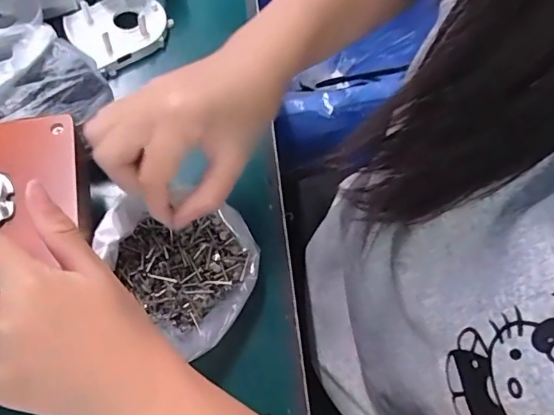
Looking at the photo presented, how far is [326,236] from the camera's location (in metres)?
0.474

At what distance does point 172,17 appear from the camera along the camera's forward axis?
432mm

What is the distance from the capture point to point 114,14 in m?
0.418

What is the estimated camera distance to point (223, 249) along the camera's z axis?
0.317 m

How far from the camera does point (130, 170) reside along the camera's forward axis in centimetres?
26.1

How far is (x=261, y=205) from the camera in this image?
0.364 metres

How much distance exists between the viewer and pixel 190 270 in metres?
0.308

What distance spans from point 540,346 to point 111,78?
34.7 centimetres

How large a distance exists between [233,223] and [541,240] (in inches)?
6.71

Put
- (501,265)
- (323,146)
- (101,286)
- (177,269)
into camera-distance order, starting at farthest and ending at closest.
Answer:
(323,146)
(177,269)
(501,265)
(101,286)

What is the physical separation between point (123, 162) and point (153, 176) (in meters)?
0.018

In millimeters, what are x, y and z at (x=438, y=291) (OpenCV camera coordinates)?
(85, 48, 286)

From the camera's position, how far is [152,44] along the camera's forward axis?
41.2cm

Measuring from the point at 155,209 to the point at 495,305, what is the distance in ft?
0.578

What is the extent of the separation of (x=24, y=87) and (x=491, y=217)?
30.4 centimetres

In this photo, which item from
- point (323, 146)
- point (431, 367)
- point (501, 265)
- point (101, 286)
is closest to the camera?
point (101, 286)

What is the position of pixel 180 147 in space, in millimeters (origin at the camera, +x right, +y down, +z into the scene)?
(-52, -30, 255)

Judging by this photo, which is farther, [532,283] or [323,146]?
[323,146]

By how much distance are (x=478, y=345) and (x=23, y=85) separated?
324 mm

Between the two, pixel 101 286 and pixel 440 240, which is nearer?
pixel 101 286

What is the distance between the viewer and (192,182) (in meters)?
0.271

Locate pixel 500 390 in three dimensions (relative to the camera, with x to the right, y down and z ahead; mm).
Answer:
(95, 82, 228)

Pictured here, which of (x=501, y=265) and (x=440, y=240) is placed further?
(x=440, y=240)
